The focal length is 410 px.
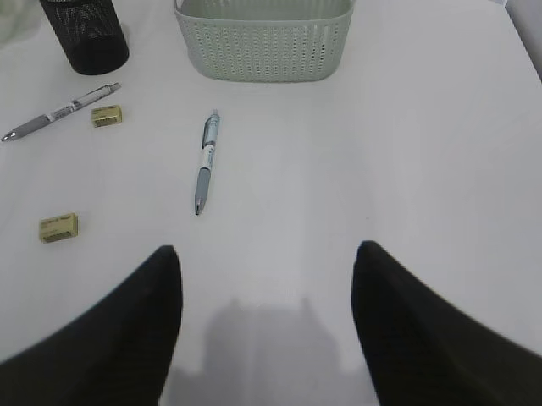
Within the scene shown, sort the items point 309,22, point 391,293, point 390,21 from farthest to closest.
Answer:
point 390,21 → point 309,22 → point 391,293

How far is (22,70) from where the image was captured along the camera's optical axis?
54.7cm

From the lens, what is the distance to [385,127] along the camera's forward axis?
0.463m

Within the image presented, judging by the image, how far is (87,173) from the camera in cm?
43.6

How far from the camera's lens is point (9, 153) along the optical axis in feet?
1.502

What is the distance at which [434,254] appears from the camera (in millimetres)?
367

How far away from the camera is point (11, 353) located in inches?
12.93

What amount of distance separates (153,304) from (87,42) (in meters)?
0.499

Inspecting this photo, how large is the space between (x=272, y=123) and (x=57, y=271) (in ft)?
0.858

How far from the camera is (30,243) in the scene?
388mm

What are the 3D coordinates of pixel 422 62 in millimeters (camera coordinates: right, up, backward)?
(189, 158, -529)

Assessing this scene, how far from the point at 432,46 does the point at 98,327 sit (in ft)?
1.869

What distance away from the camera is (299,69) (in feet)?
1.636

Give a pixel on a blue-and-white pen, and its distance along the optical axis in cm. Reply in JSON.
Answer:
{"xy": [205, 161], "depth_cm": 43.0}

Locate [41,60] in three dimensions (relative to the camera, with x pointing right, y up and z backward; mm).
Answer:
(-308, 169, -558)

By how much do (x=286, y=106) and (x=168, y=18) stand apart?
257mm

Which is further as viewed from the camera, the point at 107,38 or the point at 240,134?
the point at 107,38

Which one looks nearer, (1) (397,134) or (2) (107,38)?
(1) (397,134)
